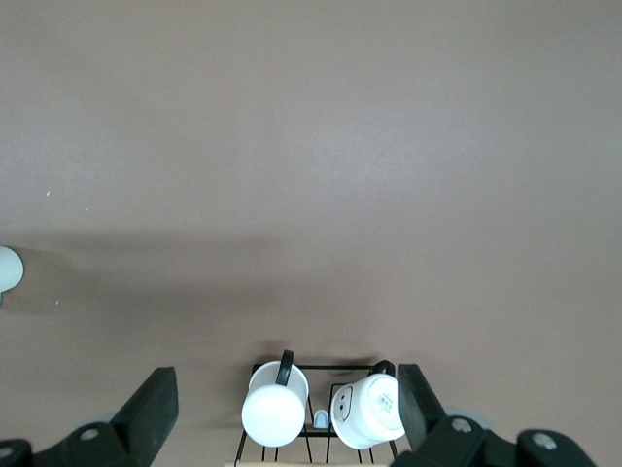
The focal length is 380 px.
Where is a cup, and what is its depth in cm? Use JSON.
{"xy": [275, 403], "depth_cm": 50.5}
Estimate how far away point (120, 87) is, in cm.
59.5
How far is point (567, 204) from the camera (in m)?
0.623
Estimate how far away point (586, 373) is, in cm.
66.4
